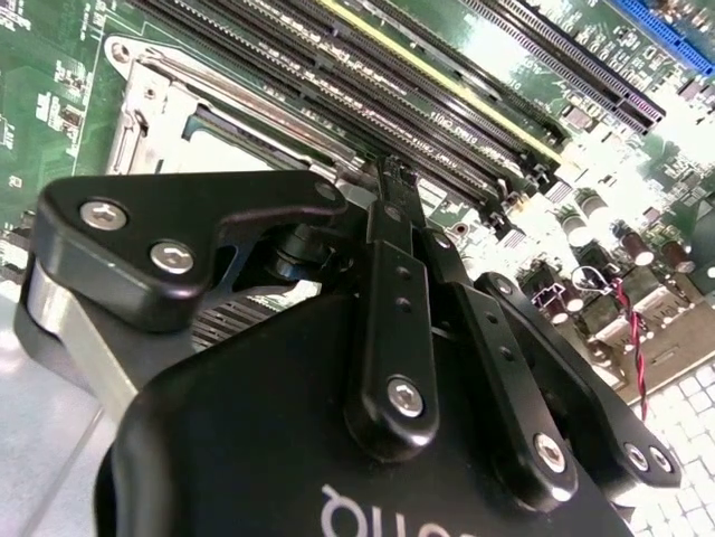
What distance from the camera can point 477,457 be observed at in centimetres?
7.5

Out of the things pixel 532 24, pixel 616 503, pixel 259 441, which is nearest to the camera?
pixel 259 441

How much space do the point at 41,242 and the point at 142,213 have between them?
0.016 metres

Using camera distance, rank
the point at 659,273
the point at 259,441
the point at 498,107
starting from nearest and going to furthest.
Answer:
the point at 259,441 < the point at 498,107 < the point at 659,273

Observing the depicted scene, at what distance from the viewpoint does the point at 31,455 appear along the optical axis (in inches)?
6.18

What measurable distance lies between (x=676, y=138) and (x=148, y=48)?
6.70 inches

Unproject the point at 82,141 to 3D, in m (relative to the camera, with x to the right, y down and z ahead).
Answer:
(-0.097, -0.044, 0.155)

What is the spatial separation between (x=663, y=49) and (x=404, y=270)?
0.344 ft

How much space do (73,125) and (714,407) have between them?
236 mm

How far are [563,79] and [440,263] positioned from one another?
7.0 centimetres

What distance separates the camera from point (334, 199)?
0.120 m

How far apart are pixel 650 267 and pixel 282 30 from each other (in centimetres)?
15.6

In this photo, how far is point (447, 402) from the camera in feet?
0.272

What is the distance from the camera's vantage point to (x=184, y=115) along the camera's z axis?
14.1 cm

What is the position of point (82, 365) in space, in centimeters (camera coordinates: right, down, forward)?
(-4.7, 1.7, 7.5)

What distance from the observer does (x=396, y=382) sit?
0.070 m

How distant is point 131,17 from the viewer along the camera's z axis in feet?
0.428

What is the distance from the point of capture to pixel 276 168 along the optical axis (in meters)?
0.149

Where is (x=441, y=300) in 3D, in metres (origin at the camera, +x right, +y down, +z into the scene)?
(0.022, 0.008, 0.111)

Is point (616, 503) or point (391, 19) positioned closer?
point (616, 503)

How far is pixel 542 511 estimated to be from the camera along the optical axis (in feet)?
0.232

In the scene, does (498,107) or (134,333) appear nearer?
(134,333)

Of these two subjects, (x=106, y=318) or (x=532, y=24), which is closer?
(x=106, y=318)
